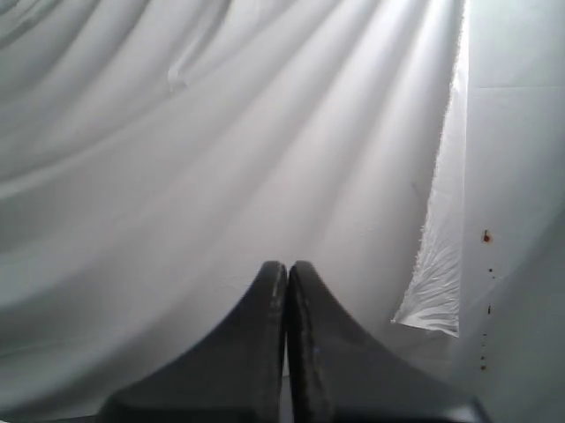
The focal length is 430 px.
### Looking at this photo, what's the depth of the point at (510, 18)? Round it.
About 74 centimeters.

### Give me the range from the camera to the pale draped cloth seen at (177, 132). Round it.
About 86 centimeters.

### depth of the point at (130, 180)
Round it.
About 88 centimeters.

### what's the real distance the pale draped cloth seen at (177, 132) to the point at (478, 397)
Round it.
About 78 centimeters.

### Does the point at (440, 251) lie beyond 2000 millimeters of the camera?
No.

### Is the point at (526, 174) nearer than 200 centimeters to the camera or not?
Yes.

